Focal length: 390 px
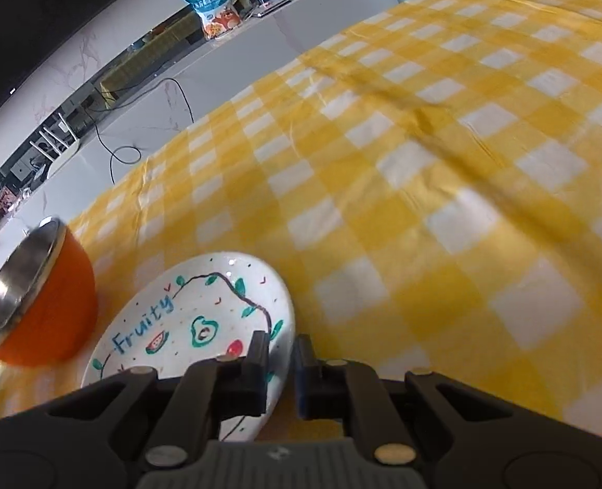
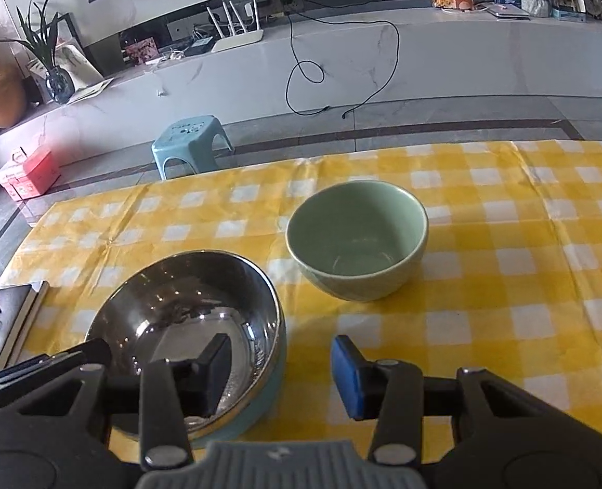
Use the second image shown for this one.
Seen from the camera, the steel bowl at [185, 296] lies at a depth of 23 cm.
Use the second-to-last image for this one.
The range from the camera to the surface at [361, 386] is 8 cm.
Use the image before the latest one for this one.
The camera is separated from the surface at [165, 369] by 18 cm.
